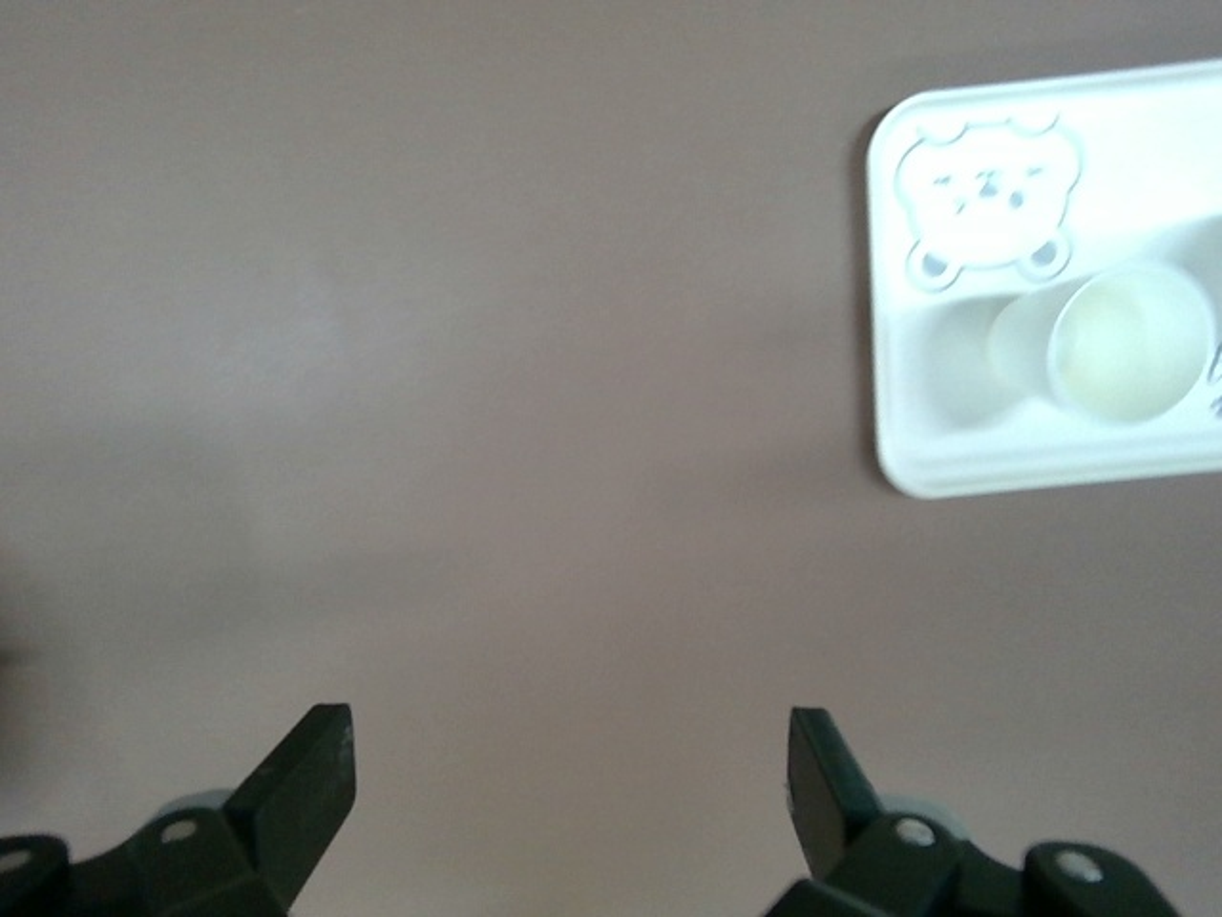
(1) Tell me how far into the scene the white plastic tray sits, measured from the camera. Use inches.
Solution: About 16.1 in.
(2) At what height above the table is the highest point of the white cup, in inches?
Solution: About 3.2 in.
